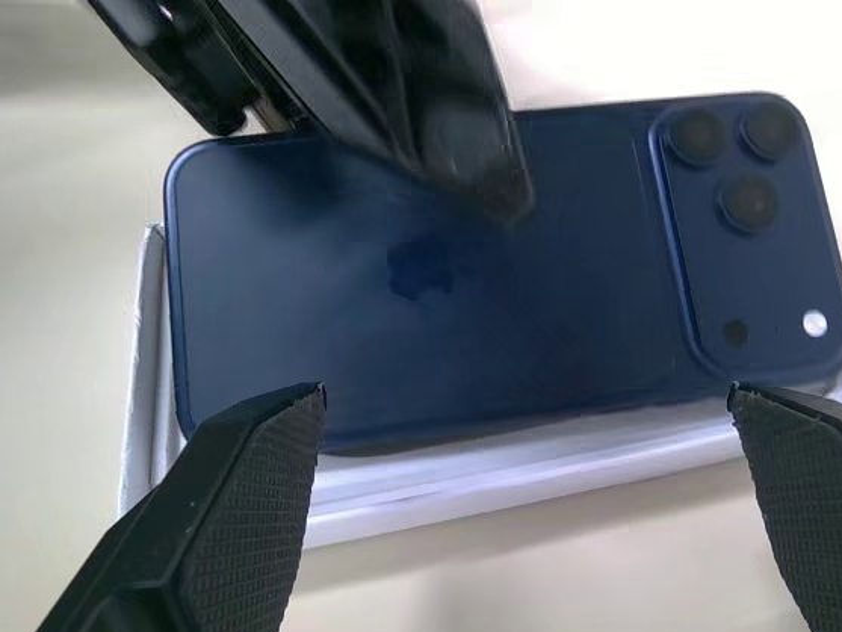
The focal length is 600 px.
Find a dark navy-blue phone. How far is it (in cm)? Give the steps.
Position in the image: (673, 271)
Edge pixels: (170, 305), (834, 245)
Apparent size = sqrt((834 - 170)^2 + (305 - 245)^2) = 667 px
True size: about 16.4 cm
Depth = focal length * true size / apparent size = 600 * 16.4 / 667 = 14.8 cm
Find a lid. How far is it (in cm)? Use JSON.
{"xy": [442, 114], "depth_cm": 8.5}
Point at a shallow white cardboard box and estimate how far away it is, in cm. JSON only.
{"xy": [374, 495], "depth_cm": 14.2}
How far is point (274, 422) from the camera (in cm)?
7.9
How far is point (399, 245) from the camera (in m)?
0.138
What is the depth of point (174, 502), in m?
0.064
